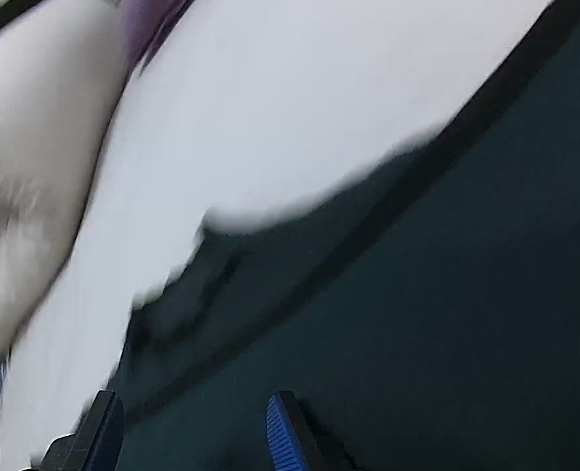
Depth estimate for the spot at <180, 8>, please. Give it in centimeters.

The spot at <180, 8> sits about 48cm away.

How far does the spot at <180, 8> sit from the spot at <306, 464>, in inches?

I'd say 22in.

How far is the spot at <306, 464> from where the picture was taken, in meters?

Depth: 0.08m.

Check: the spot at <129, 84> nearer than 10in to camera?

No

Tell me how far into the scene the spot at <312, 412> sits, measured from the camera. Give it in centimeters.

The depth is 11cm.

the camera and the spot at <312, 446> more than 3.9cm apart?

Yes

